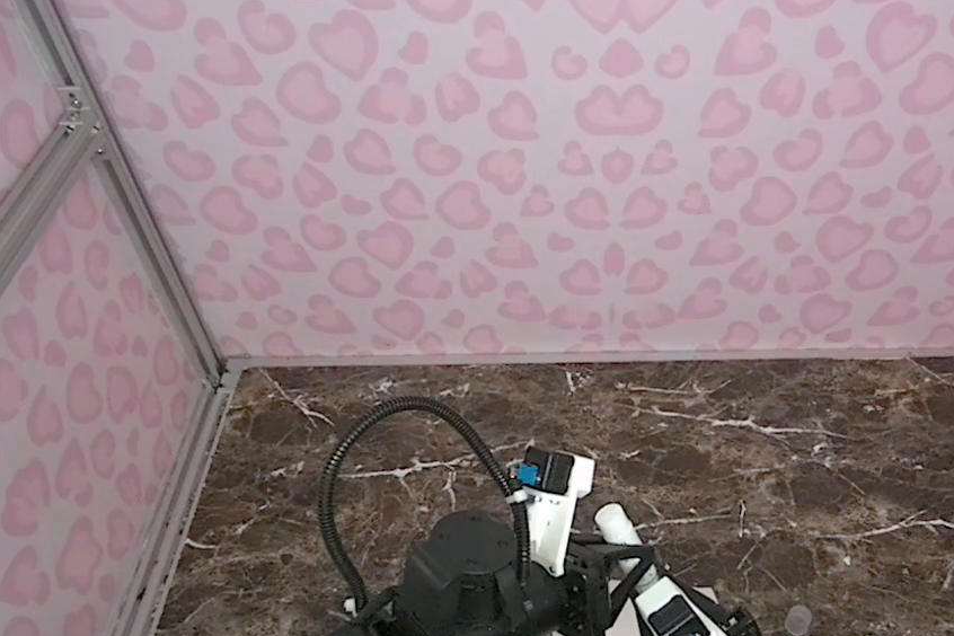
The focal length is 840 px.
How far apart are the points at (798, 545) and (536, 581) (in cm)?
50.7
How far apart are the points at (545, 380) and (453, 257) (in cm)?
21.5
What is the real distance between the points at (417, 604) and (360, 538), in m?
0.53
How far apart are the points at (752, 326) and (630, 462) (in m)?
0.30
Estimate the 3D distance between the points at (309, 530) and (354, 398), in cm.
22.4
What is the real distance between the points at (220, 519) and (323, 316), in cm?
32.5
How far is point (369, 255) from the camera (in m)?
1.14
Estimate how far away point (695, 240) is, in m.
1.12
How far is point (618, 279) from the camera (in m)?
1.17
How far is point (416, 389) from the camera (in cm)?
119.8
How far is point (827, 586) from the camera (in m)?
0.99
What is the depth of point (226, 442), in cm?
114.3
